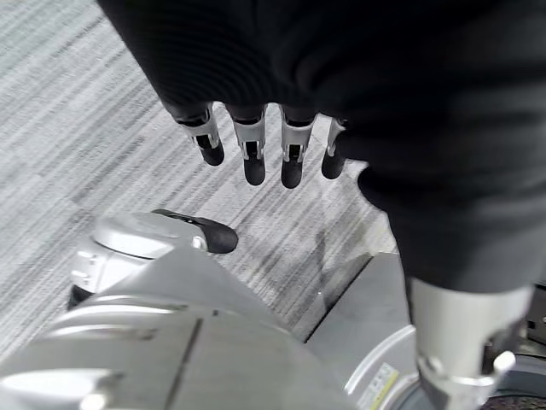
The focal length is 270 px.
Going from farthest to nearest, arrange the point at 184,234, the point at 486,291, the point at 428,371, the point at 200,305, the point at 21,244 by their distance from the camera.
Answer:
the point at 21,244, the point at 184,234, the point at 200,305, the point at 428,371, the point at 486,291

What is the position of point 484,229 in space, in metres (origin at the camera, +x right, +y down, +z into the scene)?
(0.040, 0.002, 0.052)

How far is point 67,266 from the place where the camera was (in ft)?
1.43

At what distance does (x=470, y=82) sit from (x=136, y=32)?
0.243ft

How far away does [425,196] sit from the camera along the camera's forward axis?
5.6 centimetres

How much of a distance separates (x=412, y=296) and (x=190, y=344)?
85 millimetres

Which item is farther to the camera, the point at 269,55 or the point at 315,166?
the point at 315,166

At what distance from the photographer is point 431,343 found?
0.251ft

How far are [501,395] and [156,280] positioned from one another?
42.9 centimetres

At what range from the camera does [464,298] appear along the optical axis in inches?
2.50

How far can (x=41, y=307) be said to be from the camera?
426 mm

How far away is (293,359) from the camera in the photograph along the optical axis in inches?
4.50

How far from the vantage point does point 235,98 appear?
0.09 m

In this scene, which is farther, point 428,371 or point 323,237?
point 323,237

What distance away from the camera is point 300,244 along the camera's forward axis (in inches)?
22.40

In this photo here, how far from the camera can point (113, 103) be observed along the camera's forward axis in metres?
0.46

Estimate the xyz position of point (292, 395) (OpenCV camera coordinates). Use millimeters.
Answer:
(4, 62, 95)

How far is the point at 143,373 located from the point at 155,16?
0.348 ft

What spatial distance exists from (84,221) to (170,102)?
0.45 metres

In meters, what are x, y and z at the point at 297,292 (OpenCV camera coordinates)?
(0.037, 0.156, 0.569)

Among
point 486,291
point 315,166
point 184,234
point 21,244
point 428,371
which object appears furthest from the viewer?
point 315,166

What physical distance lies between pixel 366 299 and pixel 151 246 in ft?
1.40

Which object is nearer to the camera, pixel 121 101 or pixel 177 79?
pixel 177 79
